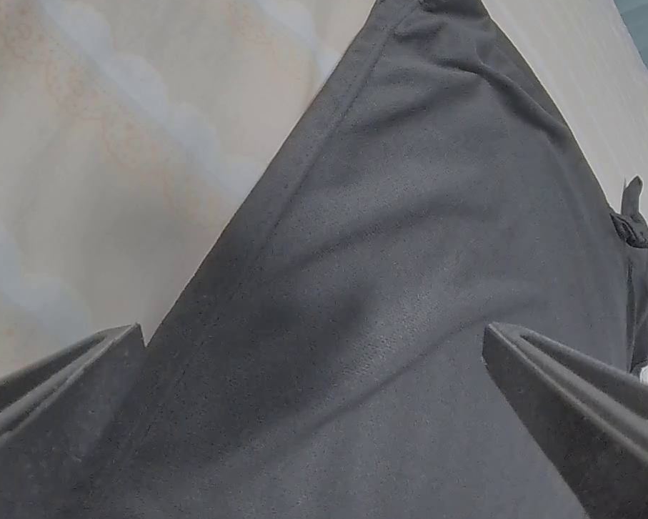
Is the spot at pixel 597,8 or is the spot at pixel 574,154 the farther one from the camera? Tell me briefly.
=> The farther one is the spot at pixel 597,8.
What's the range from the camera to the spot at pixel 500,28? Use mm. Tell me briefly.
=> The depth is 247 millimeters.
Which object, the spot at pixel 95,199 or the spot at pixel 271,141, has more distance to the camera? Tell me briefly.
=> The spot at pixel 271,141.
